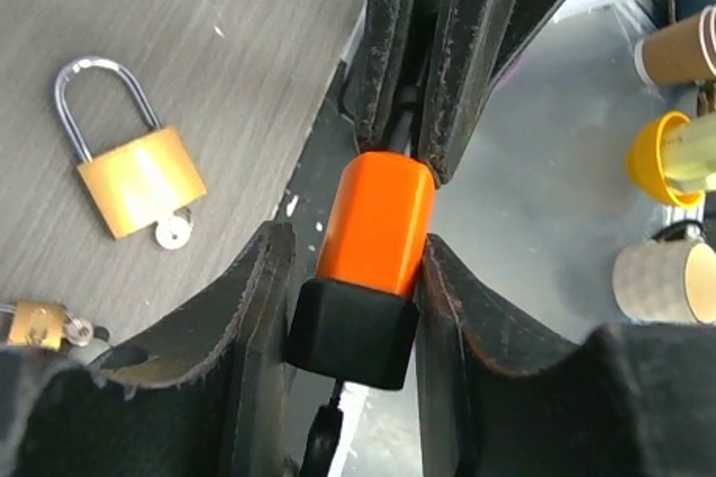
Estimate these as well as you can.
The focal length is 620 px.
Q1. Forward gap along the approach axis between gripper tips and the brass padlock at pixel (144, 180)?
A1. Around 0.153 m to go.

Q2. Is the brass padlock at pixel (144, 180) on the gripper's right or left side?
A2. Left for the brass padlock at pixel (144, 180).

